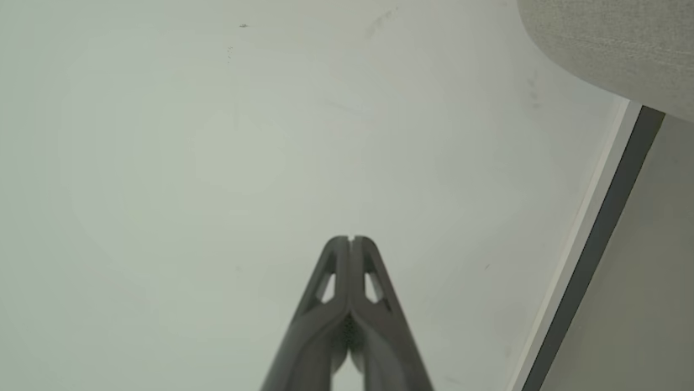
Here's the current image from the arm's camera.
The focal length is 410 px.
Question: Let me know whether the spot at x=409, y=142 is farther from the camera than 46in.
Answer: No.

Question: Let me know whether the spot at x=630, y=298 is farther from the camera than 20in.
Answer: Yes.

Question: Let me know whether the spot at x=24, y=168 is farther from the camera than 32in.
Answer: No.

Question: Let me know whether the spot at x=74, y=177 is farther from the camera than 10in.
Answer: Yes.

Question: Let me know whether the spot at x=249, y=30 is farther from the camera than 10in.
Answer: Yes.

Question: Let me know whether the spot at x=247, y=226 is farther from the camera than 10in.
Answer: Yes.

